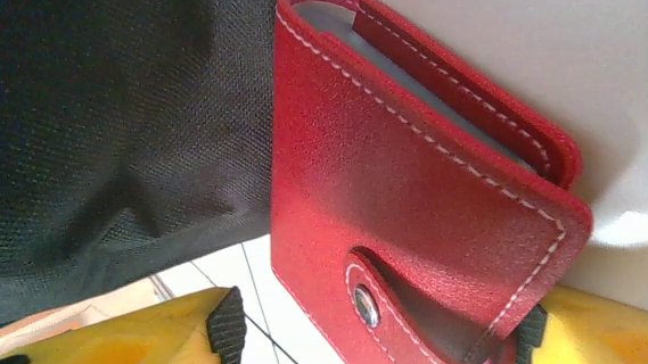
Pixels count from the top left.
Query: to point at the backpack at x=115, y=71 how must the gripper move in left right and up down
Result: left: 60 millimetres / up: 41 millimetres
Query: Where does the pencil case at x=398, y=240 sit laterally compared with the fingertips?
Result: right: 5 millimetres
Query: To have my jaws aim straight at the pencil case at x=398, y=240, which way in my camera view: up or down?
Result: up
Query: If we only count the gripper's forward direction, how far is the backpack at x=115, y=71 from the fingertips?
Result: 32 millimetres
